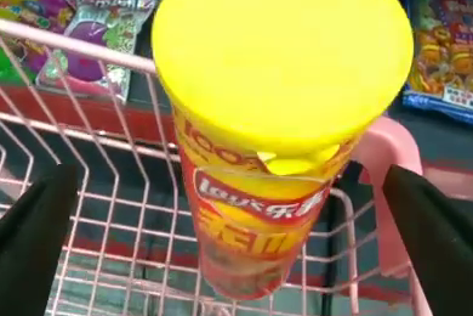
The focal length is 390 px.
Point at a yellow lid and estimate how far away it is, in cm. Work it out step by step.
Position in the image: (283, 49)
Endpoints: (157, 63), (410, 63)
Size in the image = 410 − 157 = 253 px
Physical size ≈ 7.1 cm
Distance = focal length × physical size ÷ size in the image = 390 × 7.1 ÷ 253 = 10.9 cm
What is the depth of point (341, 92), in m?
0.11
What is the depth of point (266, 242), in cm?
16.6
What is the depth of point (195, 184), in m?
0.15
